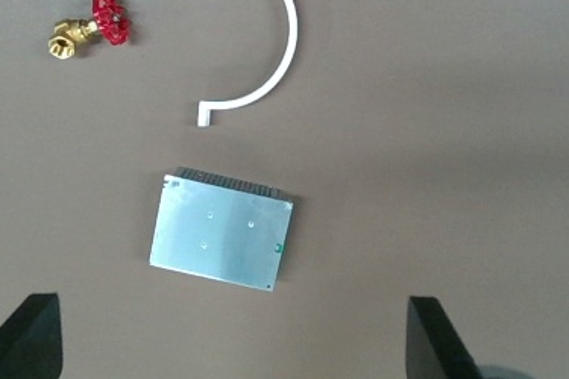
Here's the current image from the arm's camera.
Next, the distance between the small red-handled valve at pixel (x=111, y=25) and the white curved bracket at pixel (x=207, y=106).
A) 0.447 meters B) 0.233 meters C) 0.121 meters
C)
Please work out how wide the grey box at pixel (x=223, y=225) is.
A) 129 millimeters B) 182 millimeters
A)
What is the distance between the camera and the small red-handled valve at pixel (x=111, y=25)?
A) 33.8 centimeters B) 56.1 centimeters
B)
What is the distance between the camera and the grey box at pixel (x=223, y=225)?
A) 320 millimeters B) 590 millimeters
B)
